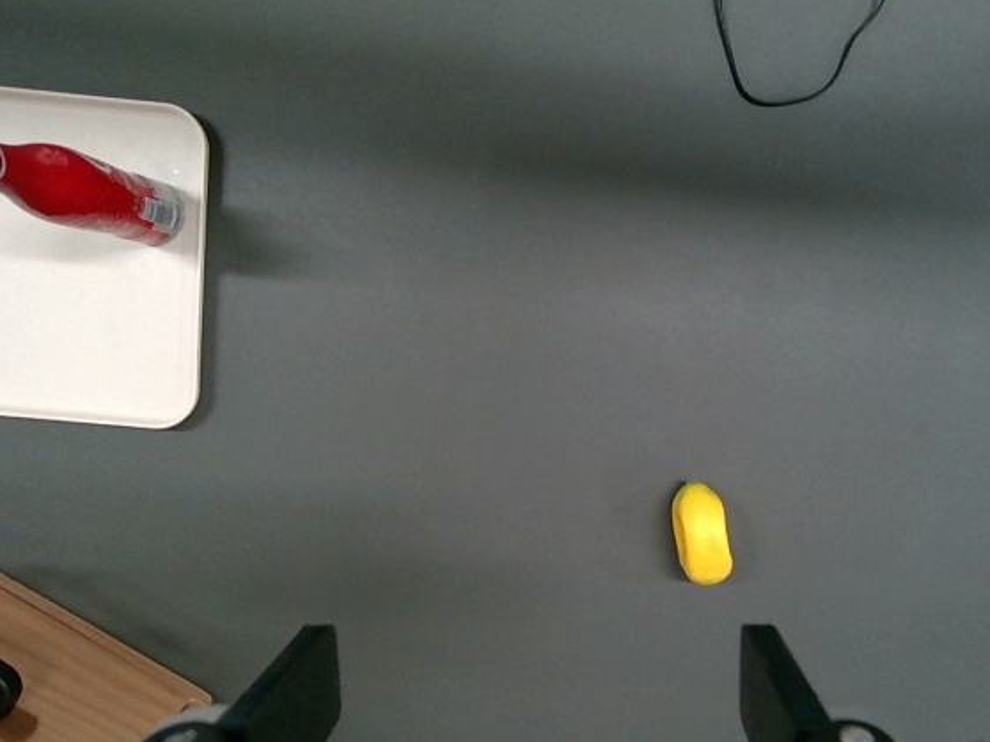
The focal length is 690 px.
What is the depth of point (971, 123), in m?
0.580
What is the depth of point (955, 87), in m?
0.577
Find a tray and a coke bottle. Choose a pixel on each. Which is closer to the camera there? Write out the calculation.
Tray: pixel (87, 332), depth ≈ 57.5 cm
Coke bottle: pixel (82, 187), depth ≈ 45.5 cm
Compare the depths: 45.5 < 57.5
Answer: coke bottle
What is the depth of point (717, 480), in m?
0.602
